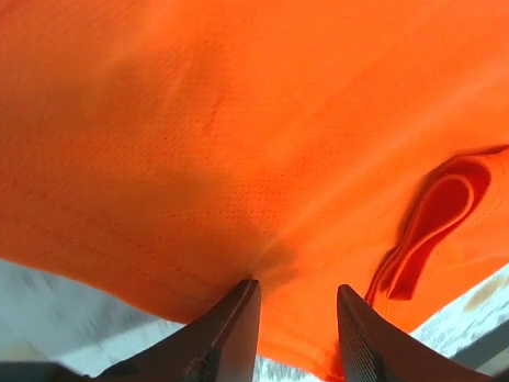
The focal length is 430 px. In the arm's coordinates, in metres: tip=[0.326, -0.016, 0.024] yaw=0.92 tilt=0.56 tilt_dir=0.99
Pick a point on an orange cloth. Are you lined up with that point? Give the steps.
Orange cloth: pixel (173, 136)
Going straight down, the gripper lands at: (286, 281)
Gap right in the picture ≈ -0.026 m
Gap up in the picture ≈ 0.070 m
Picture right, in the arm's axes = (cos(yaw), sin(yaw)) = (cos(0.92), sin(0.92)) = (0.606, 0.796)
Picture up, in the arm's axes = (-sin(yaw), cos(yaw)) = (-0.796, 0.606)
Move = gap right × picture right + gap up × picture up = -0.026 × (0.606, 0.796) + 0.070 × (-0.796, 0.606) = (-0.071, 0.022) m
New position = tip + move = (0.326, -0.016) + (-0.071, 0.022) = (0.255, 0.006) m
Distance to move = √((-0.071)² + 0.022²) = 0.074 m
Lined up (within 0.02 m)? 0.074 ≥ 0.02, so no
